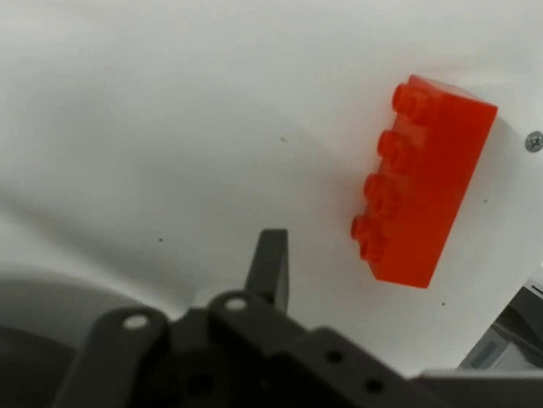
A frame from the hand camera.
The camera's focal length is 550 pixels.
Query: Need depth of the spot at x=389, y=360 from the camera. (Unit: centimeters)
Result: I'd estimate 22.9 centimeters.
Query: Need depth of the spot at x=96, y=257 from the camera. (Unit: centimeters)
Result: I'd estimate 20.2 centimeters.
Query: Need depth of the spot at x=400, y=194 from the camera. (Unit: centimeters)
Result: I'd estimate 17.3 centimeters.
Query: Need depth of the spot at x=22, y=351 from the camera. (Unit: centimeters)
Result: I'd estimate 16.5 centimeters.
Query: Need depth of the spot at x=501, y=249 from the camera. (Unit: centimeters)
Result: I'd estimate 21.3 centimeters.
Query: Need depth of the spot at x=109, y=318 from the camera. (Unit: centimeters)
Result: I'd estimate 11.0 centimeters.
